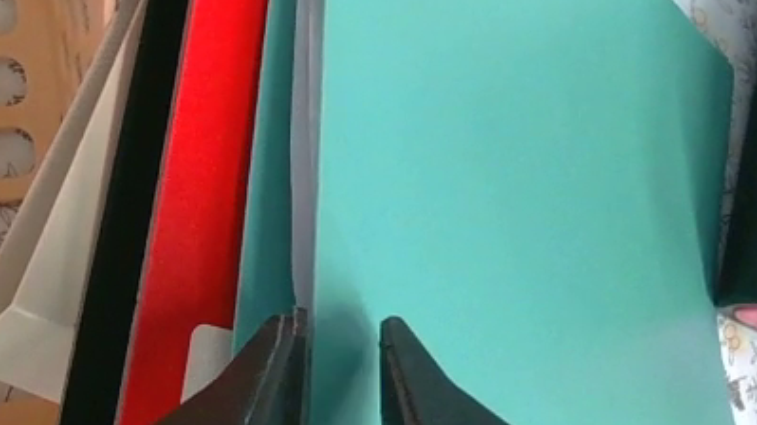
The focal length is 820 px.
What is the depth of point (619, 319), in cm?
28.4
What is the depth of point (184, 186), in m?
0.16
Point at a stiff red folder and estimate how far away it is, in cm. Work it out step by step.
Location: (194, 249)
Endpoints: (175, 95), (253, 109)
Size in pixels = sqrt((253 - 175)**2 + (109 - 95)**2) = 79 px
Real size ~ 1.6 cm
Depth = focal length * real size / size in pixels = 820 * 1.6 / 79 = 16.6 cm
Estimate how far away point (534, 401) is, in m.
0.22
